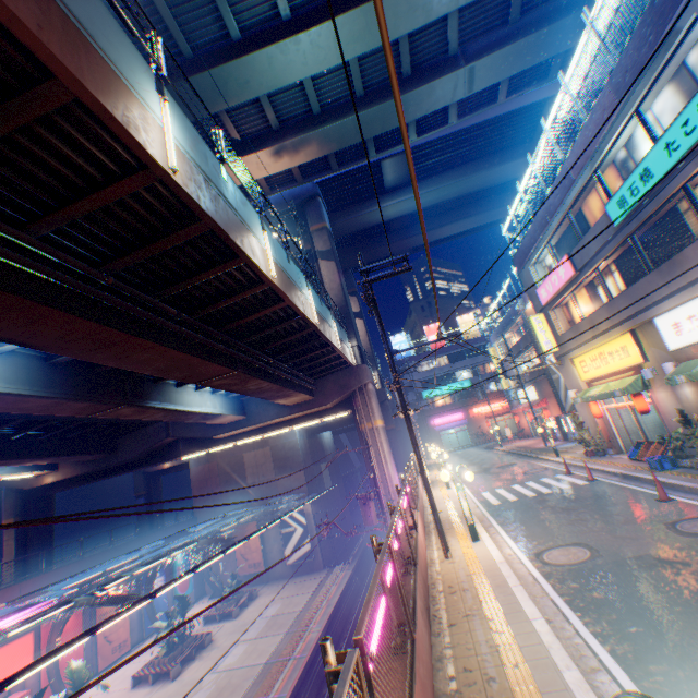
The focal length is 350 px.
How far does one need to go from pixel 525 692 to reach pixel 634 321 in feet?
45.6

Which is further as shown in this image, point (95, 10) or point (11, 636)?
point (11, 636)

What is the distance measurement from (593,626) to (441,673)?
2.73 m

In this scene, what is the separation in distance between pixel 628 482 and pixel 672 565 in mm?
7594

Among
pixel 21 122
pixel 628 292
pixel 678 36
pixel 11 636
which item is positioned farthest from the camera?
pixel 628 292

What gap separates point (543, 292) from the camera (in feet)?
66.0

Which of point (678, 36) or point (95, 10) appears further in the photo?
point (678, 36)

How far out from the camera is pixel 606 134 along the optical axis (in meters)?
12.3

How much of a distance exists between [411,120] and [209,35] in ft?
41.3

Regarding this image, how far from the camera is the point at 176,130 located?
297 inches

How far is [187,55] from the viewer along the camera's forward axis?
58.4 ft

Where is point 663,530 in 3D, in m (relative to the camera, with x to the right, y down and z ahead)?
(7.73, 4.46, 8.58)

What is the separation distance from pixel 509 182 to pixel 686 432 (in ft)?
104

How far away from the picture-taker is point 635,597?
247 inches

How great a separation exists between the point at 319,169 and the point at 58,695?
1325 inches

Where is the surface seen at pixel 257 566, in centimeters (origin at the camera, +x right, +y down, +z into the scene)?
(-852, 2036, 3266)

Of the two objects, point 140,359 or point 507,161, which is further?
point 507,161

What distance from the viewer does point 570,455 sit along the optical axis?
2122 centimetres

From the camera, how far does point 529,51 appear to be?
20.8 metres

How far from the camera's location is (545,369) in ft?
96.3

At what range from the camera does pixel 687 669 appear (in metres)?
4.51

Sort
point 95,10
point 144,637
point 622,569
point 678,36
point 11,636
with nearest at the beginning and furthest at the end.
point 95,10, point 622,569, point 678,36, point 11,636, point 144,637

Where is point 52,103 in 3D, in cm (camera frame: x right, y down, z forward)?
(-437, -363, 515)
